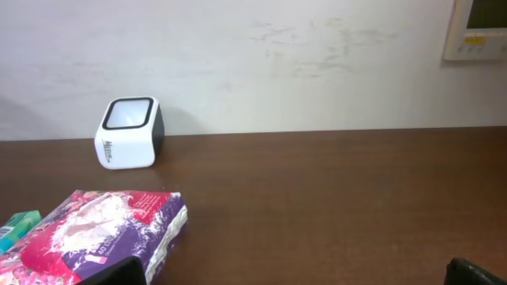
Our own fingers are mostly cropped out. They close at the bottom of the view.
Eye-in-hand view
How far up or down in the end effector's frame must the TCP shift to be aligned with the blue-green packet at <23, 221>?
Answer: It's 107mm down in the gripper's frame.
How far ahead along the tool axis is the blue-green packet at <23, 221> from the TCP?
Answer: About 177mm along the axis.
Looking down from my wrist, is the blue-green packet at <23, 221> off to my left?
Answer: Yes.
